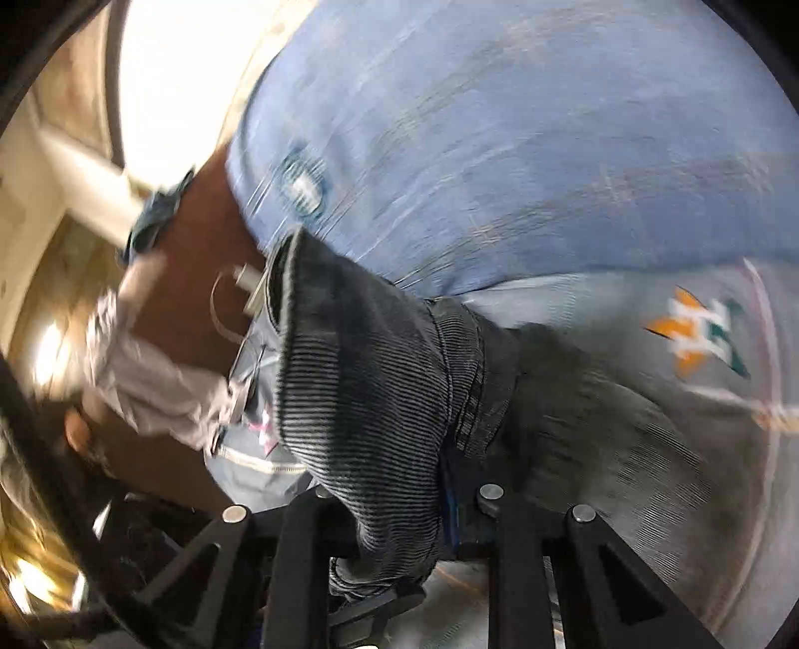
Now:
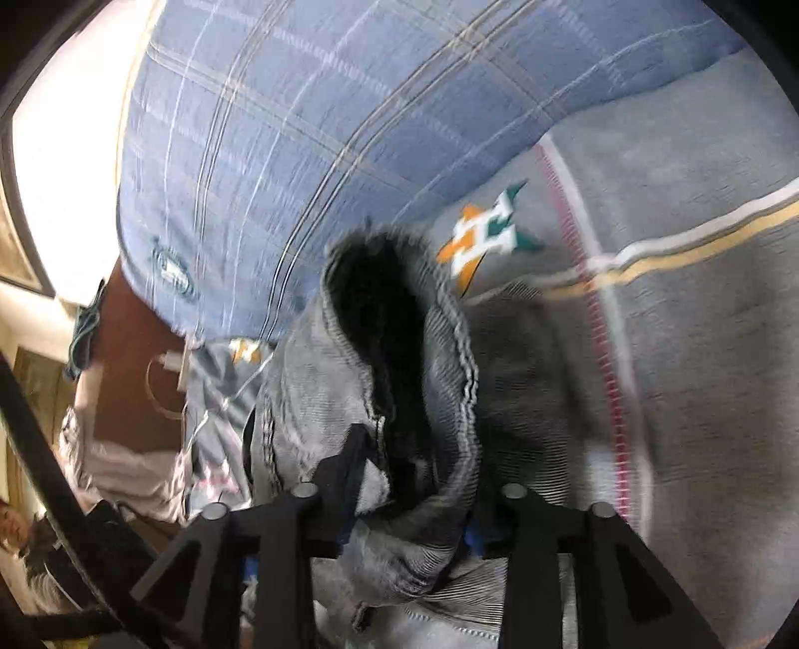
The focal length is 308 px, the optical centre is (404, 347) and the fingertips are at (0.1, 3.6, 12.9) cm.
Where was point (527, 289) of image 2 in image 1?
[732, 404]
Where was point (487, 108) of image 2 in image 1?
[732, 221]
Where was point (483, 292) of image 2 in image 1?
[698, 386]
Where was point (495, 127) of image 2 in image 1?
[727, 236]
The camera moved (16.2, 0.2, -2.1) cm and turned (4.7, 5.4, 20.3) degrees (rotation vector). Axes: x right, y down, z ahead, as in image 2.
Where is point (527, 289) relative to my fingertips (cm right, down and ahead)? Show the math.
Match in image 1: (732, 404)
Lens distortion: too large to triangulate
Depth by eye ≈ 16.6 cm
Right of the camera ≈ 7.1 cm
Down from the camera ≈ -3.4 cm
From the fingertips = (right, down, depth) − fingertips = (7.1, -3.4, 16.6) − (0.1, 3.6, 12.9) = (7.0, -7.0, 3.7) cm
Would closing now pinch that exact spot? no
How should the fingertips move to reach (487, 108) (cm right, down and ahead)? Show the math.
Match in image 1: (732, 221)
Lens distortion: too large to triangulate
Depth by eye ≈ 18.4 cm
Right of the camera ≈ 6.6 cm
Down from the camera ≈ -19.1 cm
From the fingertips = (right, down, depth) − fingertips = (6.6, -19.1, 18.4) − (0.1, 3.6, 12.9) = (6.5, -22.7, 5.5) cm
Would closing now pinch that exact spot? no
